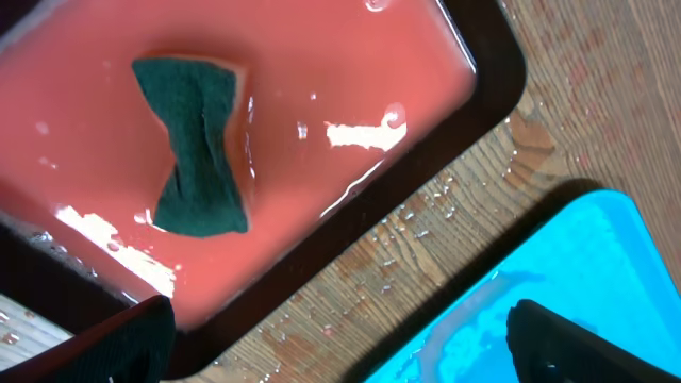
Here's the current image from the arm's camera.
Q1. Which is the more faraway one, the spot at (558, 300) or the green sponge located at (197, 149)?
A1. The spot at (558, 300).

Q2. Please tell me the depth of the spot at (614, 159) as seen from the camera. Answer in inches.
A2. 10.6 in.

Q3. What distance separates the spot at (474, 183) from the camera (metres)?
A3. 0.247 m.

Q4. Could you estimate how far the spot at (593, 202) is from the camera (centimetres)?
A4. 26.8 cm.

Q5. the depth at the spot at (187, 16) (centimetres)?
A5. 16.9 cm.

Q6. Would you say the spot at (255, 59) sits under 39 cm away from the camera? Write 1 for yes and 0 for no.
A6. 1

